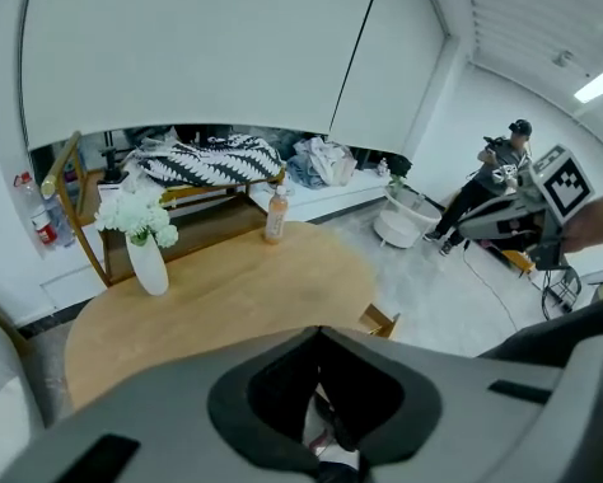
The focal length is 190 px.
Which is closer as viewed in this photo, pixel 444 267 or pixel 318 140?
pixel 318 140

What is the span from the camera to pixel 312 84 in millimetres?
1008

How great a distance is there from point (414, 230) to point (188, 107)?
6.436ft

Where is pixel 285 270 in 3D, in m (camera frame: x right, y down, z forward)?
(-0.054, 0.097, 0.647)

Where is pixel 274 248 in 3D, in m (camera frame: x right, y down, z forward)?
(-0.102, 0.026, 0.715)

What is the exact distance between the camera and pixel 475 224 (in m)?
0.21

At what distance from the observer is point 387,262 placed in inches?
62.06

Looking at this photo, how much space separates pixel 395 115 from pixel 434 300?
2025 mm

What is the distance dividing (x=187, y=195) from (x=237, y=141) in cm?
32.3

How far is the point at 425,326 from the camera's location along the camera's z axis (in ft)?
3.70

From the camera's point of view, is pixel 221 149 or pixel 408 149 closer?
pixel 221 149

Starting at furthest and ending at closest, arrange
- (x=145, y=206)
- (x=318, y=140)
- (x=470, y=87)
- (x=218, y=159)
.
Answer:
(x=470, y=87) → (x=318, y=140) → (x=218, y=159) → (x=145, y=206)

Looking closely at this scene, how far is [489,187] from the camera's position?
4.342 ft

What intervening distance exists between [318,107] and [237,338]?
4.601 ft

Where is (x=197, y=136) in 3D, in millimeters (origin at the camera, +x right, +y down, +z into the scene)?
(-719, -707, 1139)

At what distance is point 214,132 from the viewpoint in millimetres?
979

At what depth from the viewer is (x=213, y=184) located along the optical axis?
50.0 cm

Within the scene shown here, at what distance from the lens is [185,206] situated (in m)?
0.81

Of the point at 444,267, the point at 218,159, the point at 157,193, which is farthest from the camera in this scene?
the point at 444,267

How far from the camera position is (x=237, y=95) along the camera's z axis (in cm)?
80.5

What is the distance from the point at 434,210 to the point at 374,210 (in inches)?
31.78

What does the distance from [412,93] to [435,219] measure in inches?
65.49

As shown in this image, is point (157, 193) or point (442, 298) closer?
point (157, 193)
